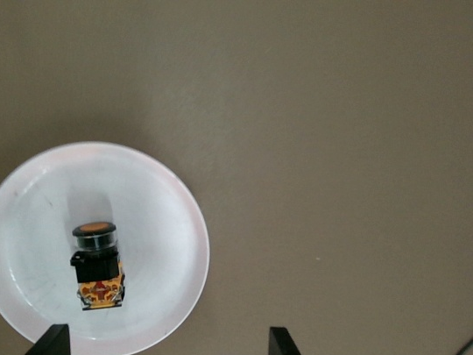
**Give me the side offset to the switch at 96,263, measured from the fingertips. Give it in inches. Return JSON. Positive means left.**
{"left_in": 2.6}

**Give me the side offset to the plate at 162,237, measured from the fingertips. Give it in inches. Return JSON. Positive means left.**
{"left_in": 0.6}

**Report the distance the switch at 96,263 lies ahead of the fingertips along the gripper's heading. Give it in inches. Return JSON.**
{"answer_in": 4.1}

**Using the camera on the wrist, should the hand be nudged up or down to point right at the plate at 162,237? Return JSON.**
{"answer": "up"}

